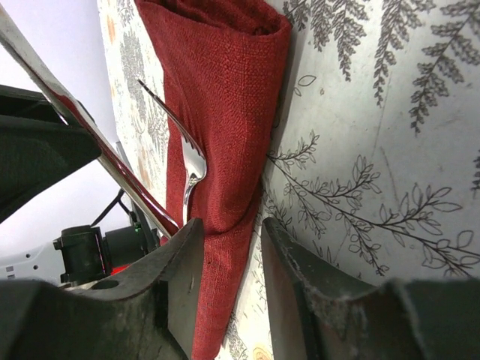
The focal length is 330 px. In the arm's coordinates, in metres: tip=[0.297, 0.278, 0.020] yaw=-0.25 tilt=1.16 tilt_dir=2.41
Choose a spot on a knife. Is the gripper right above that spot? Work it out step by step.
Knife: at (63, 105)
Going straight down, the gripper lands at: (241, 221)
Offset right in the picture ≈ -0.008 m
Offset up in the picture ≈ 0.059 m
Picture right, in the arm's axes = (cos(yaw), sin(yaw)) = (cos(-0.25), sin(-0.25)) = (0.969, -0.247)
Picture up, in the arm's axes = (-sin(yaw), cos(yaw)) = (0.247, 0.969)
Move = offset right × picture right + offset up × picture up = -0.008 × (0.969, -0.247) + 0.059 × (0.247, 0.969) = (0.007, 0.059) m
Target = tip + move = (0.297, 0.278) + (0.007, 0.059) = (0.304, 0.337) m
Length of the move = √(0.007² + 0.059²) = 0.059 m
Lined up (within 0.02 m)? 0.059 ≥ 0.02, so no
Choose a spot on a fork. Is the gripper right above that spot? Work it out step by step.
Fork: at (190, 161)
Going straight down, the gripper lands at: (241, 221)
Offset right in the picture ≈ -0.058 m
Offset up in the picture ≈ 0.011 m
Picture right, in the arm's axes = (cos(yaw), sin(yaw)) = (cos(-0.25), sin(-0.25)) = (0.969, -0.247)
Picture up, in the arm's axes = (-sin(yaw), cos(yaw)) = (0.247, 0.969)
Move = offset right × picture right + offset up × picture up = -0.058 × (0.969, -0.247) + 0.011 × (0.247, 0.969) = (-0.053, 0.025) m
Target = tip + move = (0.297, 0.278) + (-0.053, 0.025) = (0.244, 0.303) m
Length of the move = √((-0.053)² + 0.025²) = 0.059 m
Lined up (within 0.02 m)? 0.059 ≥ 0.02, so no
